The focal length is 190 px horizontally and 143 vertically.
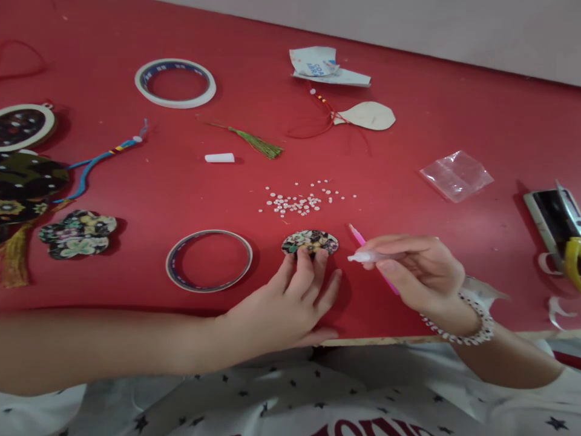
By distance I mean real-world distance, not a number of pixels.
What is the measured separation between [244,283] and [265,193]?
0.456 ft

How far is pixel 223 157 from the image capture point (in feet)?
0.771

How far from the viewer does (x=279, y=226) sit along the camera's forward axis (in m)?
0.231

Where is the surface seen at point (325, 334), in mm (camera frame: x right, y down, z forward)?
(37, 159, 193)

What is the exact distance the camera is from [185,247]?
0.216 m

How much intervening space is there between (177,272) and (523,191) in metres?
0.526

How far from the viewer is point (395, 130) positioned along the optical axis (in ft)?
0.919

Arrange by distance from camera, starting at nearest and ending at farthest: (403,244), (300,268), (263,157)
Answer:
(403,244), (300,268), (263,157)

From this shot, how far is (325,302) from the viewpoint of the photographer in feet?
0.610

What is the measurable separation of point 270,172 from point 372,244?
0.166 metres

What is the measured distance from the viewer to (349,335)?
217 mm

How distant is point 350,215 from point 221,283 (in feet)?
0.603

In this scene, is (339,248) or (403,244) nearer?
(403,244)

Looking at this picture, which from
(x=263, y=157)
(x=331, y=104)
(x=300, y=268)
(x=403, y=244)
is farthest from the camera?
(x=331, y=104)

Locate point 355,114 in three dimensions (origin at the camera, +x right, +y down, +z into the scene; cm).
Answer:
(9.6, -20.2, 27.4)

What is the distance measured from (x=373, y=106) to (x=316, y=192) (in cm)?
20.5

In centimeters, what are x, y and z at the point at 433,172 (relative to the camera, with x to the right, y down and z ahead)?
(21.3, -9.0, 27.0)

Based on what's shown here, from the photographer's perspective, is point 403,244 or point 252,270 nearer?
point 403,244

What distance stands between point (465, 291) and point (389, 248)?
0.192 m

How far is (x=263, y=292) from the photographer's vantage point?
0.167 m

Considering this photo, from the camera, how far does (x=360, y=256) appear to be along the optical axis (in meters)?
0.147

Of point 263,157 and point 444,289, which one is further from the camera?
point 263,157

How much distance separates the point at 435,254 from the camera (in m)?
0.144
